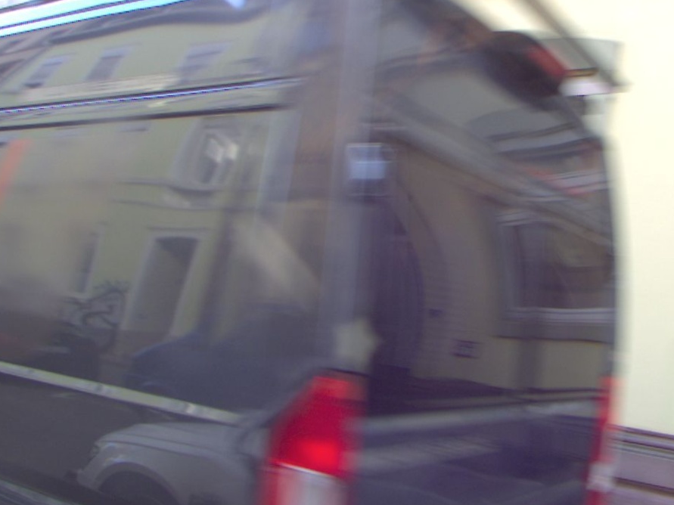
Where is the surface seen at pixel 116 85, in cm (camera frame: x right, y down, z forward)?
(-57, -42, 216)

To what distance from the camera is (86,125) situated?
7.25ft

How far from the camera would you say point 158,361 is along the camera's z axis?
5.87 feet

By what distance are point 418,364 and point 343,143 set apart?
0.61 meters

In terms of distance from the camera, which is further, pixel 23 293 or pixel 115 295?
pixel 23 293

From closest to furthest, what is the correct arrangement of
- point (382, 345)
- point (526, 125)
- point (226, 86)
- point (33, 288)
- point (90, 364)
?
point (382, 345)
point (226, 86)
point (90, 364)
point (33, 288)
point (526, 125)

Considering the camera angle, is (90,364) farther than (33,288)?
No

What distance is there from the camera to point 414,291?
1.87 metres

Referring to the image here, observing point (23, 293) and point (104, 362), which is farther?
point (23, 293)

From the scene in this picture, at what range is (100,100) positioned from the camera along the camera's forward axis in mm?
2201

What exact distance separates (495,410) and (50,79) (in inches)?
62.5

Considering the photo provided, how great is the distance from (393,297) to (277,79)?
0.53 meters

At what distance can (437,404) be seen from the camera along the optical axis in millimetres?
1942

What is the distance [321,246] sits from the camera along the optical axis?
139 centimetres

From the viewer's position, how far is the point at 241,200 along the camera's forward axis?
1756mm

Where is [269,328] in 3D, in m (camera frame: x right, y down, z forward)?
(-0.13, 0.15, 1.56)

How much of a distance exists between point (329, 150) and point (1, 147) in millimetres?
1368

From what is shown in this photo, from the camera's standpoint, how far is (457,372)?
78.2 inches

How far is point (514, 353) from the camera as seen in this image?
7.62ft

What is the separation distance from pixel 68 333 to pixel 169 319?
0.37m

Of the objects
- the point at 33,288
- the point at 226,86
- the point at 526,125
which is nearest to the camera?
the point at 226,86

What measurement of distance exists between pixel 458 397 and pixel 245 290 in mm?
696

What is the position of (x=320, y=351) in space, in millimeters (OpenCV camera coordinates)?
(-30, 186, 1458)
